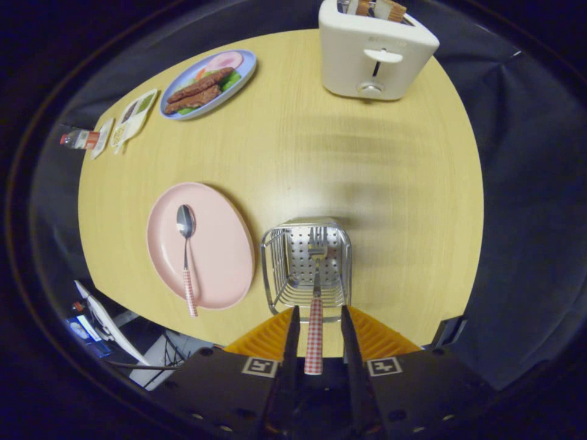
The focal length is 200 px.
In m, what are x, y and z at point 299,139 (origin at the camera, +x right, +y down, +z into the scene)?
(0.005, -0.127, 0.249)

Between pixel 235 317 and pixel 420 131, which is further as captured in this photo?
pixel 235 317

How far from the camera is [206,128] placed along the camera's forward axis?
0.890 ft

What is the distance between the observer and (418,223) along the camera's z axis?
0.23 m

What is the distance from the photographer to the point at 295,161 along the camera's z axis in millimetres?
251

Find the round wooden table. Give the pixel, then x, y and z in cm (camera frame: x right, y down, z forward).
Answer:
(359, 172), at (8.3, -7.2, 23.8)

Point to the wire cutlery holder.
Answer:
(273, 269)

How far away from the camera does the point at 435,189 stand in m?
0.22

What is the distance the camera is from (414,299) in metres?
0.23

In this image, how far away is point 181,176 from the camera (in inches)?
11.01

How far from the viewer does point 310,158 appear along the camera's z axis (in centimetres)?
24.7

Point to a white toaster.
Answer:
[373,57]

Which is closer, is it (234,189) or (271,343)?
(271,343)

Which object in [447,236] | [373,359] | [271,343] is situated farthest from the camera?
[447,236]

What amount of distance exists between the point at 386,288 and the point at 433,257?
0.280 feet

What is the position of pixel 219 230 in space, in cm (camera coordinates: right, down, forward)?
(-10.5, 1.7, 26.6)

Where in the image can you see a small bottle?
(79, 139)

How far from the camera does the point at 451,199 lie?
21.6 cm

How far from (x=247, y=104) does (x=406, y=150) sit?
25.8 cm

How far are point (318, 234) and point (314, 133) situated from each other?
6.18 inches

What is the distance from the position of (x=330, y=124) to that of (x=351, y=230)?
6.71 inches

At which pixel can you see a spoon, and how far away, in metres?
(186, 248), 0.273 metres

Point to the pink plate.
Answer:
[223,244]
